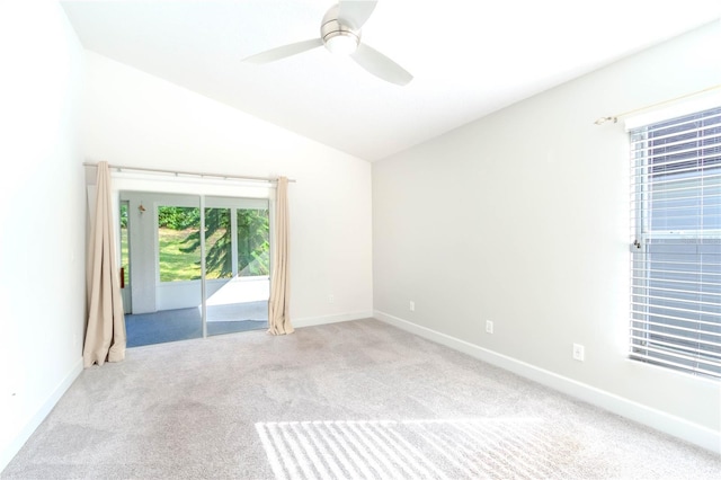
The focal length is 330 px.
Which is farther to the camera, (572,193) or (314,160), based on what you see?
(314,160)

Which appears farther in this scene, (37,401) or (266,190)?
(266,190)

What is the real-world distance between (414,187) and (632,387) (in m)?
2.98

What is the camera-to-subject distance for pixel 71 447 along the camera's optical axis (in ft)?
6.72

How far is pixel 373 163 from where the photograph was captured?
17.4 feet

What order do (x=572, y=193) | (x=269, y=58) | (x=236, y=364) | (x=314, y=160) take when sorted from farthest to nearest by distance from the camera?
(x=314, y=160), (x=236, y=364), (x=572, y=193), (x=269, y=58)

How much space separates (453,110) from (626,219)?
1808 millimetres

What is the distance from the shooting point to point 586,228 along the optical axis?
2572mm

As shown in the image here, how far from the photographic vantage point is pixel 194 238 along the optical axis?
430 cm

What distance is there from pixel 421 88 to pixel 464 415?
272 cm

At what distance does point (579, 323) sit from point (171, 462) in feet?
9.79

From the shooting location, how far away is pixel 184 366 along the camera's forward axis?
3.38 m

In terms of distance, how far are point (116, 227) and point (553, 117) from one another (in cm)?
467

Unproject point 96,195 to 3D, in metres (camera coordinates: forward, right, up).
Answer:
(3.61, -2.88, 0.48)

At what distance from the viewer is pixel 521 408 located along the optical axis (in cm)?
247

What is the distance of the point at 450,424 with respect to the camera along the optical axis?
7.48 ft

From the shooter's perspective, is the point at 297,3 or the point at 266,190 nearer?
the point at 297,3

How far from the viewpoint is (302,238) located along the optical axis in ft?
15.8

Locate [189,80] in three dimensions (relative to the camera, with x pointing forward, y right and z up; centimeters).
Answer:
(388, -200, 186)

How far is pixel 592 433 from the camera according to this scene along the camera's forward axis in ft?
7.05

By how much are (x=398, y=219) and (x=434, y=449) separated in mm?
3164

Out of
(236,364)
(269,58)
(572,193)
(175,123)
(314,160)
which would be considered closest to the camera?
(269,58)

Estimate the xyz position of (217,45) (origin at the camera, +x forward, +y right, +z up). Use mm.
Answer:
(3002, -1291, 1760)
